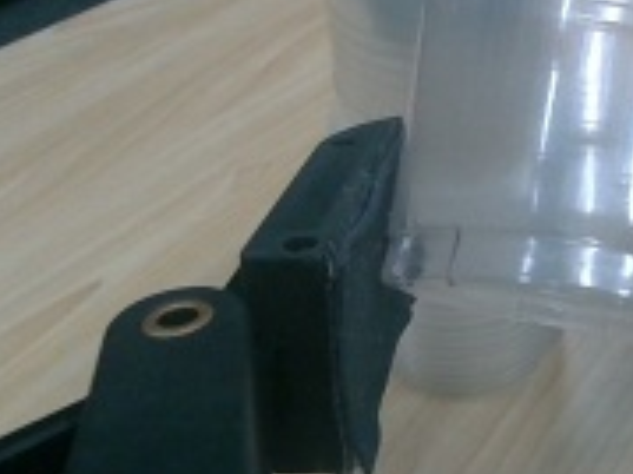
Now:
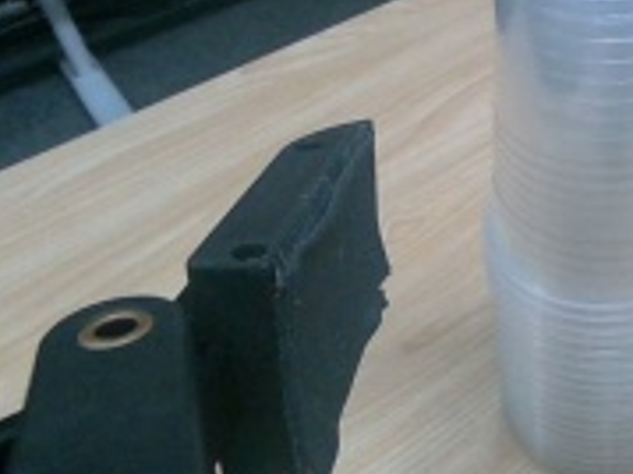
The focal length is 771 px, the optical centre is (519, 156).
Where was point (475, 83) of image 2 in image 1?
[319, 27]
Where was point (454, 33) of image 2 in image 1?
out of view
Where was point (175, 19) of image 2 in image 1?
out of view
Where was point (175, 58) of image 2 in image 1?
out of view
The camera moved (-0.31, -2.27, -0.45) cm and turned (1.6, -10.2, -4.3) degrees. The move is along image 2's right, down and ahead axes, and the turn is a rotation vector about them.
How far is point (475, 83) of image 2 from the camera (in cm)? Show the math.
Match in image 1: (319, 27)
Lens distortion: small
With the camera's turn undone = (319, 27) rotated by (-1.6, 10.2, 4.3) degrees = (470, 43)
Disparity in y = 43 - 83 = -40 px
Pixels from centre = 43 - 156 = -113 px
Depth = (focal length * move down - pixels from centre * move ahead) / disparity = (771 * (-2.27) - (-113) * (-0.45)) / (-40) = (-1750.17 - 50.85) / (-40) = -1801.02 / (-40) = 45.0 cm
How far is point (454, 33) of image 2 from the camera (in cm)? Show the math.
Match in image 1: out of view, so can't triangulate
Depth ~ 49.4 cm
